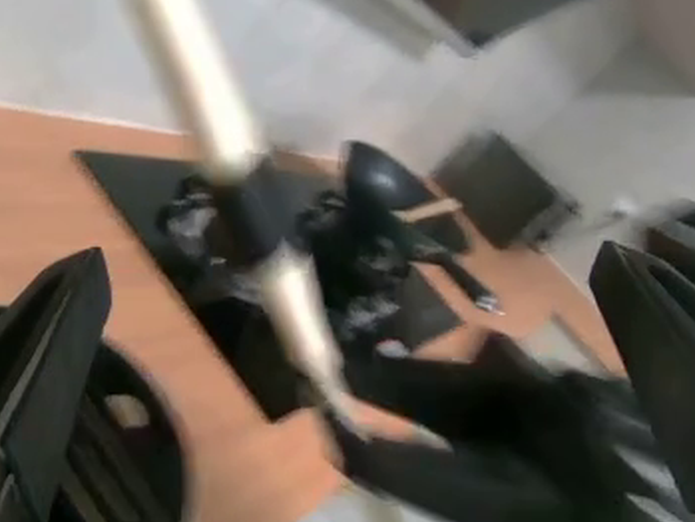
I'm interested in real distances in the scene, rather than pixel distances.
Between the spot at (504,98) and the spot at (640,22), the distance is 0.49 metres.
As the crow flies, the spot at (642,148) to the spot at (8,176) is 1.81 metres.
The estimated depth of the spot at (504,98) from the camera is 1.68 metres.
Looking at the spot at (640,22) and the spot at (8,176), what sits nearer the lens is the spot at (8,176).
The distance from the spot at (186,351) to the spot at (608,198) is 1.68 metres.
